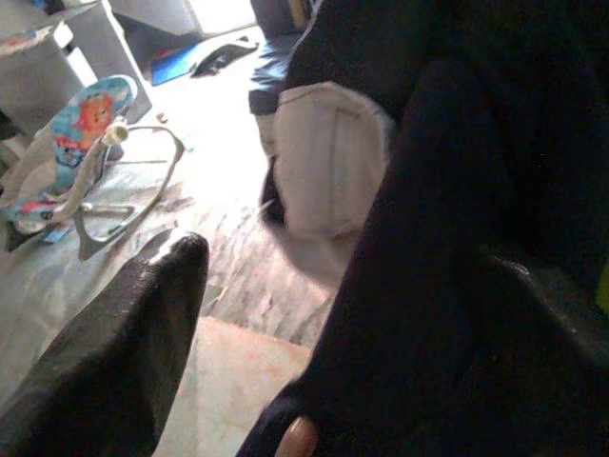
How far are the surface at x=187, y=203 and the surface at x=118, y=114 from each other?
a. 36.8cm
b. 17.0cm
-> a
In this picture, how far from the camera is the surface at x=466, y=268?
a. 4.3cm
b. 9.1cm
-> b
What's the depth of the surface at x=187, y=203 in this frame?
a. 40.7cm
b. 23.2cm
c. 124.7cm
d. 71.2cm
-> c
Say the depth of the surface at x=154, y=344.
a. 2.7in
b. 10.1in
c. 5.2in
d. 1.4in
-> a
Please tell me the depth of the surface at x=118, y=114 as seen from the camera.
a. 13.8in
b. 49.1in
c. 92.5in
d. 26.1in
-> b
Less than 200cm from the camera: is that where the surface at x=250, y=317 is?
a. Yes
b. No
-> a
